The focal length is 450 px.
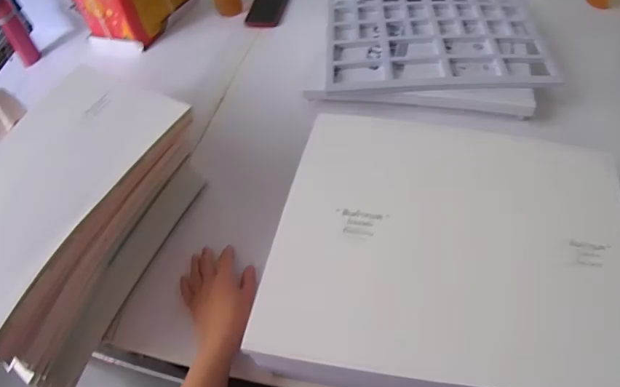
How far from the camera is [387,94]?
74.2 cm

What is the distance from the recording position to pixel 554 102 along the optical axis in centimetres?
70.9

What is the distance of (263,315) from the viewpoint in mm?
462

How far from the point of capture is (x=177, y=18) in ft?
3.697

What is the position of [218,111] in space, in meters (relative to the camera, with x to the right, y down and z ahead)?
(-0.184, -0.163, 0.875)

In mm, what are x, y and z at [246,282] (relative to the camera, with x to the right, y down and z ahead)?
(-89, 121, 609)

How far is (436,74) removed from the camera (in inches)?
29.90

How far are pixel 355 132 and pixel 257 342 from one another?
316 millimetres

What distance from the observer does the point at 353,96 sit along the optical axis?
756 mm

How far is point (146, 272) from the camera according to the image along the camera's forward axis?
67.0cm

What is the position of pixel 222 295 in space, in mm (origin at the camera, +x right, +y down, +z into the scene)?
(-117, 130, 574)

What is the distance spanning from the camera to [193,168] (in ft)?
2.543

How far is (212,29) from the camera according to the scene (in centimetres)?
105.7
